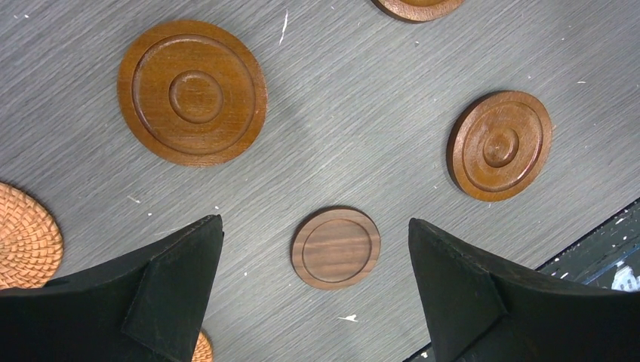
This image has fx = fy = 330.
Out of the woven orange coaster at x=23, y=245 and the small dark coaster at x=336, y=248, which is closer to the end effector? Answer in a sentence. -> Of the two candidates, the woven orange coaster at x=23, y=245 and the small dark coaster at x=336, y=248, the one nearest the TCP is the small dark coaster.
